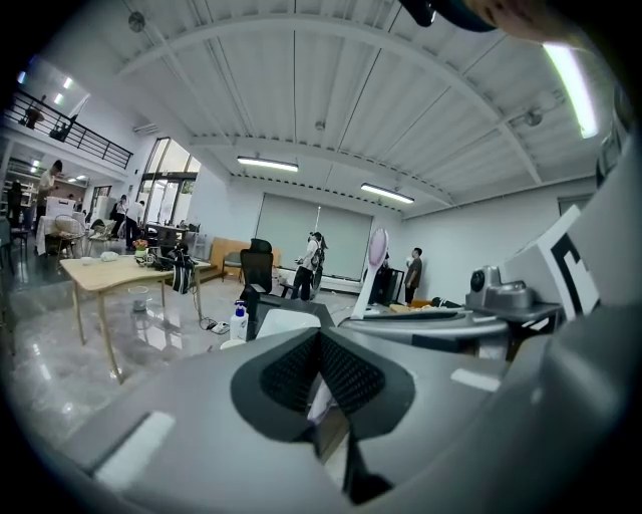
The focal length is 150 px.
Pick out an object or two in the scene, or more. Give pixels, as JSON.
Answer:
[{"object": "cup", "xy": [233, 344]}]

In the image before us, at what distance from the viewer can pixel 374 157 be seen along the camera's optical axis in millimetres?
2256

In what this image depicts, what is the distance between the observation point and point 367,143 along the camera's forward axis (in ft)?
6.43

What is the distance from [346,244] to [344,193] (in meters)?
1.54

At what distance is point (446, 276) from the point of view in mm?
2823

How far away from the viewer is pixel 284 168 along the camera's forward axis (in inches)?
101.00

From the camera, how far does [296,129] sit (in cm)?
191.2

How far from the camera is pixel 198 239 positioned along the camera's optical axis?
3658 millimetres

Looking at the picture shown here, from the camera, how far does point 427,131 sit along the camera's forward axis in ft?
4.53

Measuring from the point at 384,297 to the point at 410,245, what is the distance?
1758 mm

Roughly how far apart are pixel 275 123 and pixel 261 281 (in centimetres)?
234.6

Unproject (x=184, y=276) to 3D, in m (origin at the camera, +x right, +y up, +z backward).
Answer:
(-1.251, -0.187, -1.113)

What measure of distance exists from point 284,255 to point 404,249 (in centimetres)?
370.6

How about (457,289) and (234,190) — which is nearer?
(457,289)

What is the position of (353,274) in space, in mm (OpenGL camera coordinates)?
(1048, -575, -4653)

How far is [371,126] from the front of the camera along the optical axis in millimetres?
1624

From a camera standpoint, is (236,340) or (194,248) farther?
(194,248)

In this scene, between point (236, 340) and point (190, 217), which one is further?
point (190, 217)
